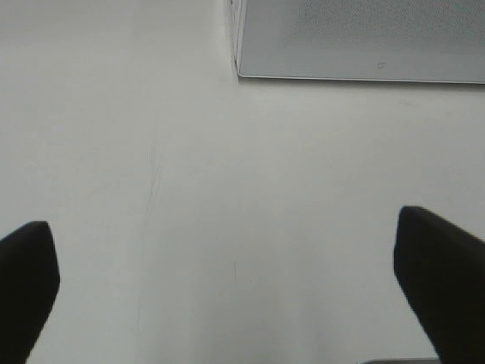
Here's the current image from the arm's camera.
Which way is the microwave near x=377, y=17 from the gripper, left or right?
right
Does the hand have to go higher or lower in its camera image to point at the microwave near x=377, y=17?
up
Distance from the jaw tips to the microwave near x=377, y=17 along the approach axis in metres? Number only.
0.392
